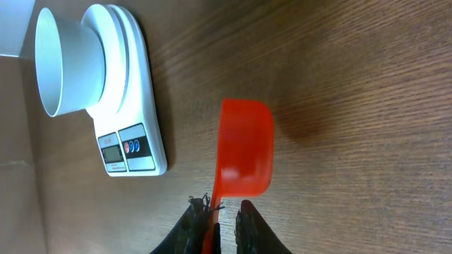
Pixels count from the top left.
(1) How far in the gripper's pointing direction does the scale at <120, 109> lie beyond the fingertips (millimetres)? Digits only.
Solution: 193
(2) Tell me whether the scale at <120, 109> is left or right of the end effector.
Solution: left
